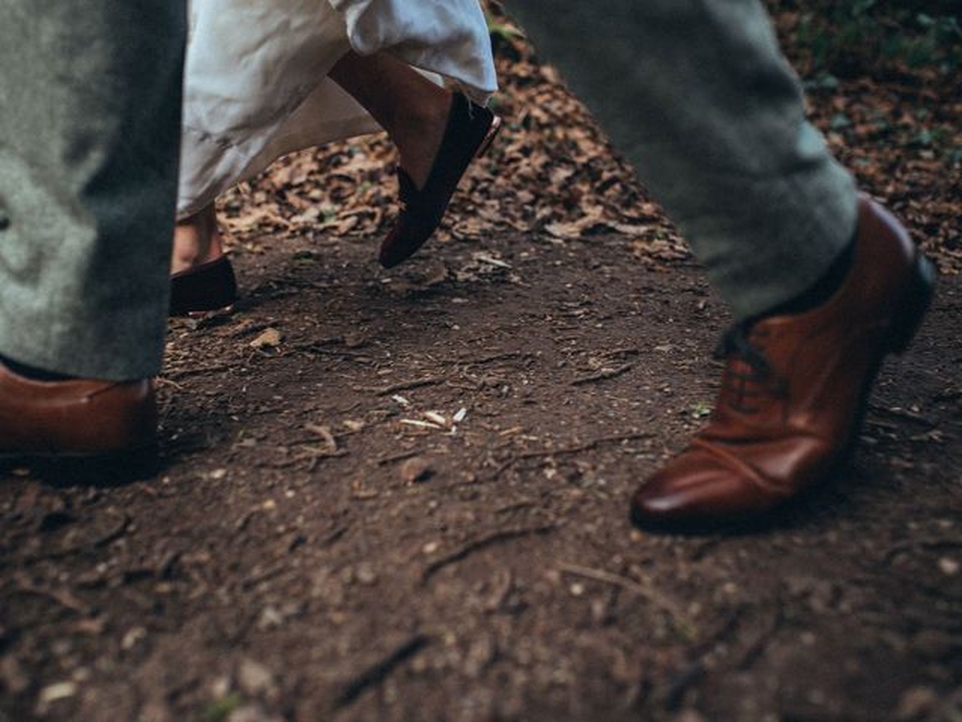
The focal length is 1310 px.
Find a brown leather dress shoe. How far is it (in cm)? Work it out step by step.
Location: (794, 390)
Endpoints: (677, 528), (914, 248)
Span in pixels = sqrt((914 - 677)^2 + (528 - 248)^2) = 367 px
True span ≈ 27.5 cm
Depth = focal length * true span / span in pixels = 1310 * 27.5 / 367 = 98.2 cm
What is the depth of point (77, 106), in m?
1.00
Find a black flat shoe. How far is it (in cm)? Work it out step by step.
Location: (441, 179)
Endpoints: (385, 266), (481, 107)
Span in pixels = sqrt((481 - 385)^2 + (266 - 107)^2) = 186 px
True span ≈ 20.7 cm
Depth = focal length * true span / span in pixels = 1310 * 20.7 / 186 = 145.8 cm
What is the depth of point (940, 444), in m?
1.14
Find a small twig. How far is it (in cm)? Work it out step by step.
Location: (570, 448)
Endpoints: (492, 474), (650, 432)
Span in pixels = sqrt((650 - 492)^2 + (474 - 432)^2) = 163 px
True span ≈ 14.1 cm
Depth = focal length * true span / span in pixels = 1310 * 14.1 / 163 = 113.3 cm
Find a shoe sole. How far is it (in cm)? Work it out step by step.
Location: (844, 459)
Endpoints: (705, 534), (934, 266)
Span in pixels = sqrt((934 - 705)^2 + (534 - 266)^2) = 353 px
True span ≈ 26.6 cm
Depth = focal length * true span / span in pixels = 1310 * 26.6 / 353 = 98.7 cm
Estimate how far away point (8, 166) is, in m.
1.03
